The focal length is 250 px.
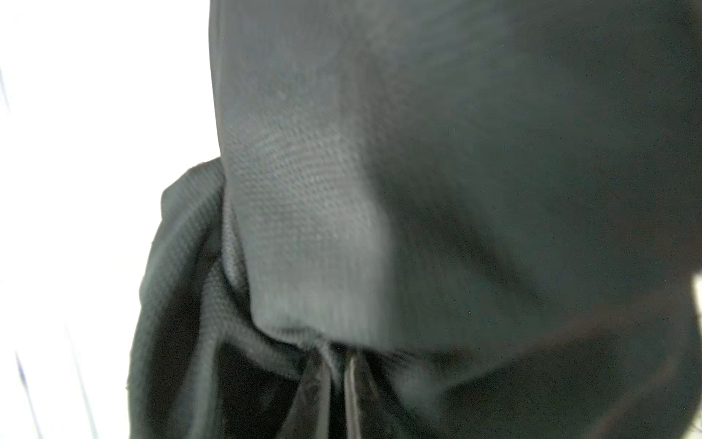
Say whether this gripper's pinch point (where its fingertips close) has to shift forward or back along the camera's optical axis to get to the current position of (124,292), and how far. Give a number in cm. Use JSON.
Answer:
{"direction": "forward", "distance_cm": 2.9}

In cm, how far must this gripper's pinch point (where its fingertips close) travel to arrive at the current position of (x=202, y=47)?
13.7

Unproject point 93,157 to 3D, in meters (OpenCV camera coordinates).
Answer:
(-0.119, -0.026, 0.118)

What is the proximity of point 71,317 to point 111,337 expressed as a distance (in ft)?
0.074

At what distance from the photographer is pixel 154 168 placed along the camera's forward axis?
0.117m

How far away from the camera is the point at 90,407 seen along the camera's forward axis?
132 millimetres

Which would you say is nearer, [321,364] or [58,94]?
[321,364]

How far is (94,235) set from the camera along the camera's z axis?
0.122 metres

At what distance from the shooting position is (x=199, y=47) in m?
0.110

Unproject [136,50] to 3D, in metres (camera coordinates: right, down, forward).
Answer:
(-0.093, -0.070, 0.112)

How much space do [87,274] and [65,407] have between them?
7.2cm

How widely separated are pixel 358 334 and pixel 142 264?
0.370 feet

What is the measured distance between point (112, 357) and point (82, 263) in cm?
4.8

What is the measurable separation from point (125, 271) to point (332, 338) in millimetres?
112

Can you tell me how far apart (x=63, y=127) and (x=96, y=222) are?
0.044 metres

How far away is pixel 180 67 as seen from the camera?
111 mm

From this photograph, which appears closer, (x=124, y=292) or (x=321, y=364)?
(x=321, y=364)

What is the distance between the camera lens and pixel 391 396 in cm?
8.6

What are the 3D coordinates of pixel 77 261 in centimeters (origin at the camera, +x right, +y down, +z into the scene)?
(-13.3, 2.2, 12.3)

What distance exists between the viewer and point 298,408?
0.062 metres

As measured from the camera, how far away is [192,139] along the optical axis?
115 millimetres

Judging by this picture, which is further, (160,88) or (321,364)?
(160,88)

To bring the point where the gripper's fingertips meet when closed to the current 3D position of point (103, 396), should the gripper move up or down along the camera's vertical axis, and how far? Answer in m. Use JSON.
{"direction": "down", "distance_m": 0.039}

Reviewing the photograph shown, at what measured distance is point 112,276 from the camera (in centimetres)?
12.4

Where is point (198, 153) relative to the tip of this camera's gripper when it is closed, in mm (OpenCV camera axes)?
(-67, -78, 20)
